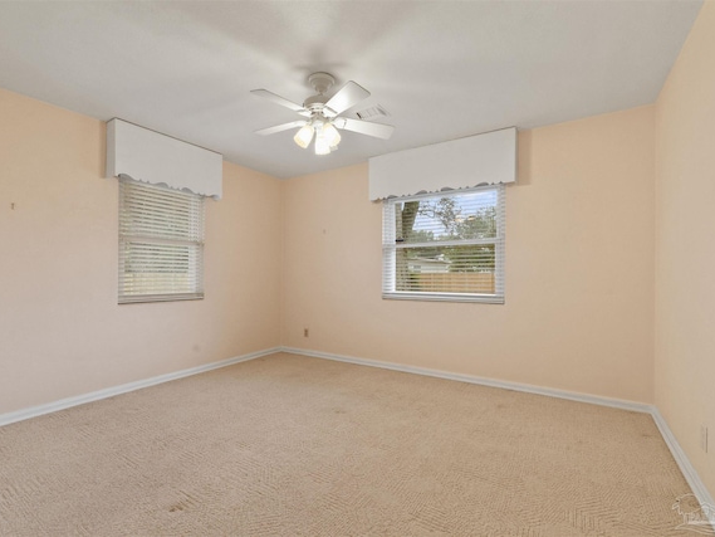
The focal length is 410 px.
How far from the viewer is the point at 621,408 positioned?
345 cm

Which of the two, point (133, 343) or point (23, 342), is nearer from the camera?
point (23, 342)

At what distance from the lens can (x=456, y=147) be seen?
4064 mm

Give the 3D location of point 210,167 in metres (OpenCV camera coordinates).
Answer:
(-1.57, -1.07, 4.34)

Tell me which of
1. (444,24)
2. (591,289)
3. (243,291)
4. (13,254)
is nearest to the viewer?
(444,24)

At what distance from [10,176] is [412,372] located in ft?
12.9

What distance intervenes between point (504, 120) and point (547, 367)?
87.2 inches

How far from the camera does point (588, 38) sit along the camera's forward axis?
2.51 m

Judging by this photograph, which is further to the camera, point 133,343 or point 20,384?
point 133,343

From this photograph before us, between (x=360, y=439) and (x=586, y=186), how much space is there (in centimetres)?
279

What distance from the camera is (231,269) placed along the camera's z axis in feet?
15.8

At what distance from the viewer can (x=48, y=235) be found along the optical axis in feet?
10.5

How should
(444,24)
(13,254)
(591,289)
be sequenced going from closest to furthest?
(444,24), (13,254), (591,289)

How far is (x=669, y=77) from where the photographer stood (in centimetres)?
291

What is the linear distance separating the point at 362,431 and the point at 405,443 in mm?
324

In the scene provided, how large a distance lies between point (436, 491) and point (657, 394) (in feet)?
6.99

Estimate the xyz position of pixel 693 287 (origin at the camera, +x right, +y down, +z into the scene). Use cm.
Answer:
(190, 11, 243)

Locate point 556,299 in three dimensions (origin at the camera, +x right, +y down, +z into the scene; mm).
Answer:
(1751, 278, 3736)

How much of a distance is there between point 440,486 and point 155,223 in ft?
11.2

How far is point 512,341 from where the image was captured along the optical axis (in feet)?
12.9

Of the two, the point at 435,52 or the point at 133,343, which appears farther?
the point at 133,343

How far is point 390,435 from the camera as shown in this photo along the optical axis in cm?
286

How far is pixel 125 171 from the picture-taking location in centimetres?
356
